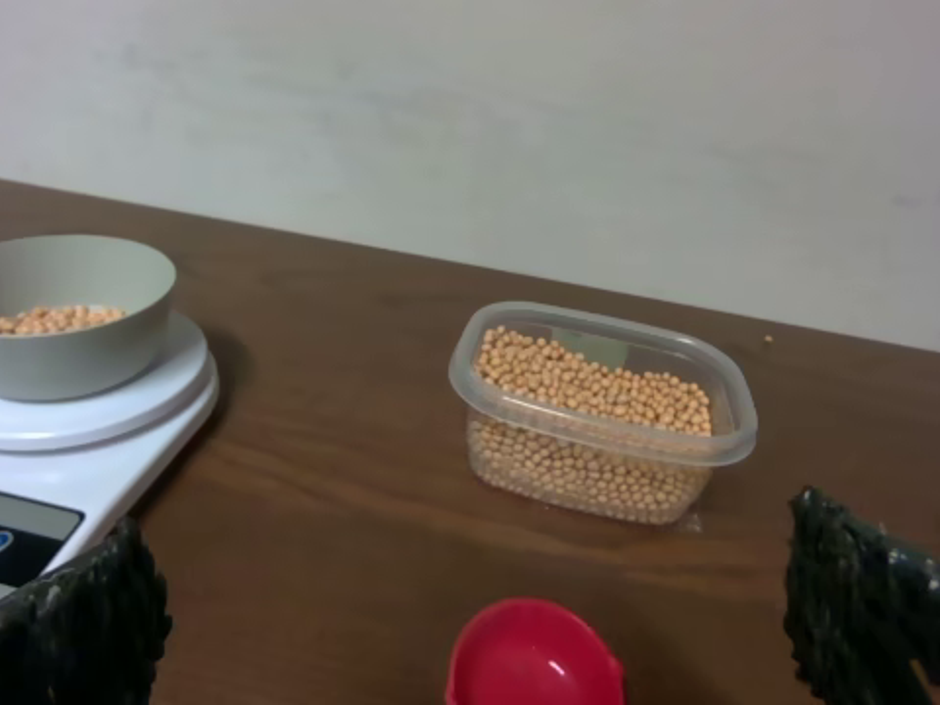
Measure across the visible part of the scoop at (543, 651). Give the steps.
True span ≈ 5.8 cm
Edges: (453, 651), (608, 651)
Span in the image = 608 - 453 = 155 px
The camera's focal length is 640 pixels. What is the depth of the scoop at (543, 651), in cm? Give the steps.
Distance = focal length * true span / span in the image = 640 * 5.8 / 155 = 23.9 cm
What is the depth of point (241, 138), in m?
0.605
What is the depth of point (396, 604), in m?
0.285
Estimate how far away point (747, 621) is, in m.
0.300
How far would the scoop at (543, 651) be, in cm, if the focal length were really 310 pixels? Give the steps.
Distance = focal length * true span / span in the image = 310 * 5.8 / 155 = 11.6 cm
